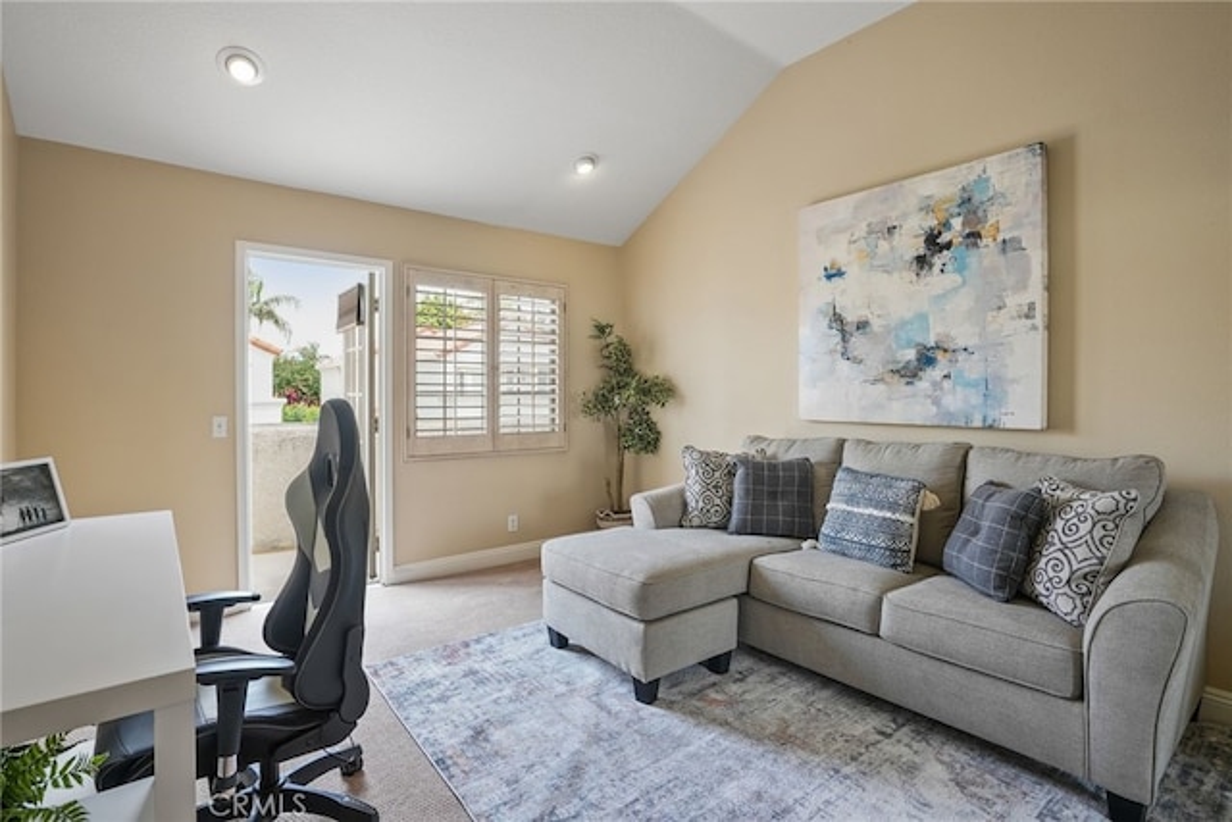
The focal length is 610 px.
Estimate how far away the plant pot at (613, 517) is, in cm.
448.2
